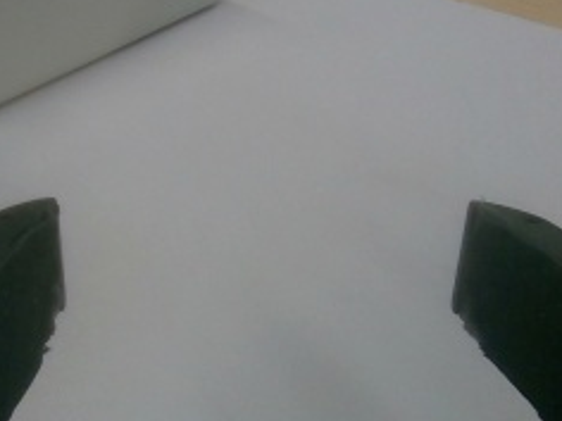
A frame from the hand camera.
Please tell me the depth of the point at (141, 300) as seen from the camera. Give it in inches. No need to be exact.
9 inches from the camera.
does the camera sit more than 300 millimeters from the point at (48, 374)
no
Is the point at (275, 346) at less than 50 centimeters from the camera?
yes
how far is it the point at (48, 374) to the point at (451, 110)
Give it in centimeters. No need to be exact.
They're about 26 centimeters apart.
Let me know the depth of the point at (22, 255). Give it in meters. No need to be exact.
I'd estimate 0.07 meters.
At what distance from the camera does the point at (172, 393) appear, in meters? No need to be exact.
Approximately 0.20 meters.
